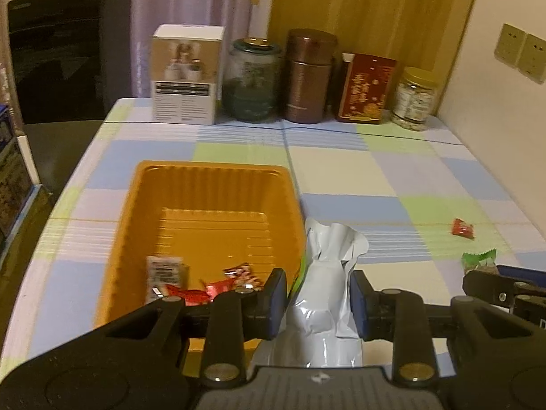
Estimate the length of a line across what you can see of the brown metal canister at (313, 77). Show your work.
Physical size ≈ 9.5 cm
Opposite edges: (285, 72), (329, 80)
Size in pixels = √((329 - 285)² + (80 - 72)²) = 45 px
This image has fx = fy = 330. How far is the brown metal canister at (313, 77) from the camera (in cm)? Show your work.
Distance = focal length · physical size / size in pixels = 330 · 9.5 / 45 = 69.7 cm
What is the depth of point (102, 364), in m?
0.05
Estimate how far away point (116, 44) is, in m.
0.73
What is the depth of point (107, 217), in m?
0.41
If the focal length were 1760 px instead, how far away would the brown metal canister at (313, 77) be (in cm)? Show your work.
Distance = focal length · physical size / size in pixels = 1760 · 9.5 / 45 = 371.6 cm
